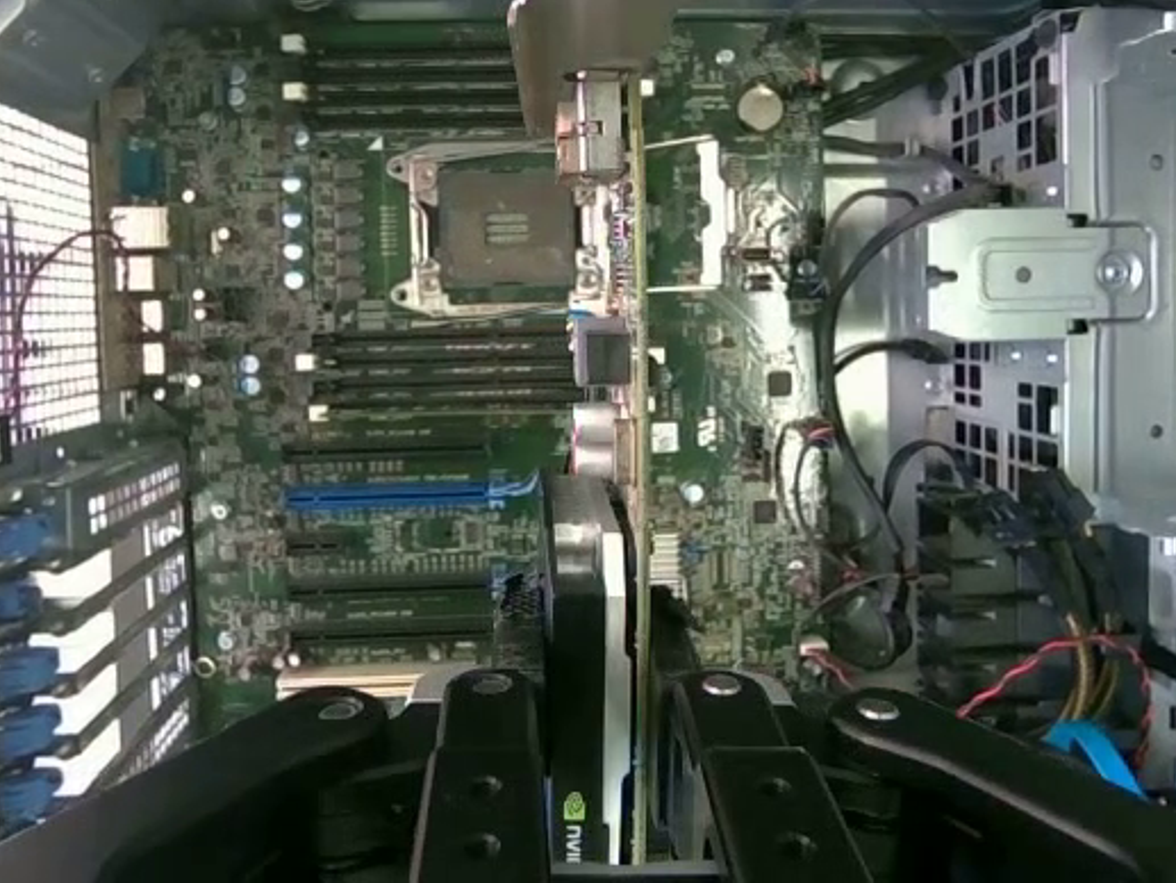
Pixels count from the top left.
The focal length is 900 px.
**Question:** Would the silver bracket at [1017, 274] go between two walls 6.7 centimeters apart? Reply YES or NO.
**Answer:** YES

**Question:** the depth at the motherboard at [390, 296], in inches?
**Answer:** 15.5 inches

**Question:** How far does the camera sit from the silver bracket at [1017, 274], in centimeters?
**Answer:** 32.5 centimeters

